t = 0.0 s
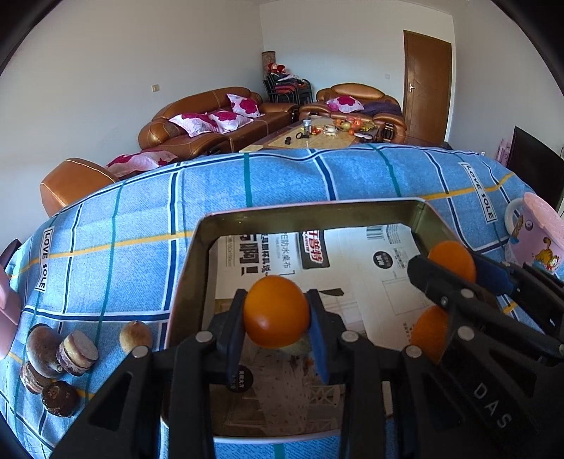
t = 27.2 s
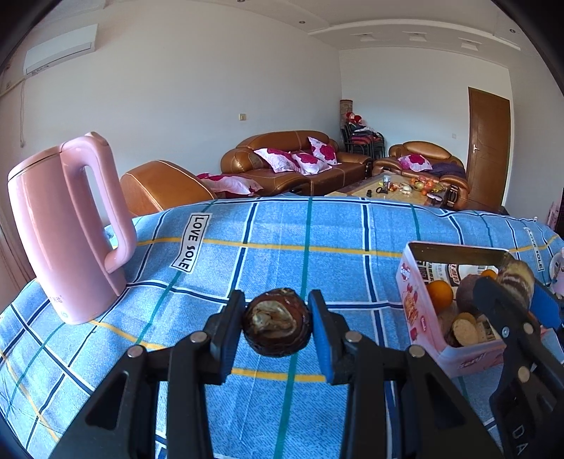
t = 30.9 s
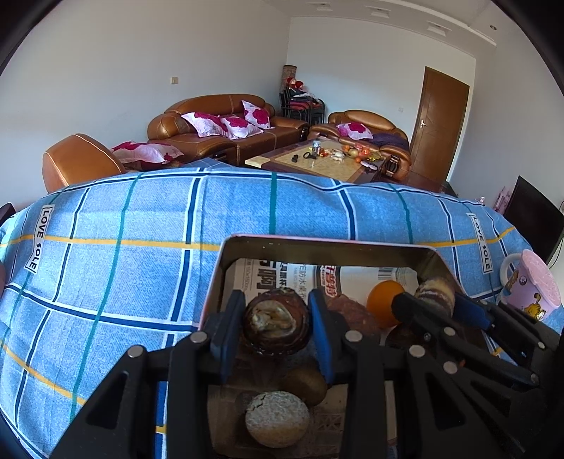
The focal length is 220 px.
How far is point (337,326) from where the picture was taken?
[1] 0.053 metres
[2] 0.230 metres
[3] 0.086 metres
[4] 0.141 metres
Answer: 3
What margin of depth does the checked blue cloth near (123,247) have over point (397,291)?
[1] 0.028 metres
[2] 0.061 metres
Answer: 1
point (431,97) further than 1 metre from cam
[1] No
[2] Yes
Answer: 2
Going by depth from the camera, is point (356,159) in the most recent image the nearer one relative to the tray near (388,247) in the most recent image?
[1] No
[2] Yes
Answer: 1
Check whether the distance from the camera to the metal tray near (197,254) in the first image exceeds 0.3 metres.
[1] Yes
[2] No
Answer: 2
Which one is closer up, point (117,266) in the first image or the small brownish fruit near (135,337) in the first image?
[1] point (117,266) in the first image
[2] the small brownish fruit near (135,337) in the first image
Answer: 2
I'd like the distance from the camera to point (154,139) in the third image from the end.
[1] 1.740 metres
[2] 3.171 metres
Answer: 1
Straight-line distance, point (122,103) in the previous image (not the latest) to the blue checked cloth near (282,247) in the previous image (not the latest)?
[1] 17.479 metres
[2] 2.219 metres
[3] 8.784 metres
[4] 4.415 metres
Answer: 2
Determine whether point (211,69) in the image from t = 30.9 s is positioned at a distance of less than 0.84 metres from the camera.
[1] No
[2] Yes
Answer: 1
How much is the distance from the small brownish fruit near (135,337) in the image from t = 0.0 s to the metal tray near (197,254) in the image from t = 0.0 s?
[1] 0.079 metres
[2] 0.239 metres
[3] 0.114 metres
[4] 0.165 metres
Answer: 1
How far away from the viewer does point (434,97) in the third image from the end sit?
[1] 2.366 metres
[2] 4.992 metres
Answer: 1
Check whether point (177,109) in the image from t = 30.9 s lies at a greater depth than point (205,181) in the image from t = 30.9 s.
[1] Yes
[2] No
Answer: 1
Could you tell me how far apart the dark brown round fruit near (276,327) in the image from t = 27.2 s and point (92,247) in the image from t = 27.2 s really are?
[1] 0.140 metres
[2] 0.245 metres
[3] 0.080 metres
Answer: 2
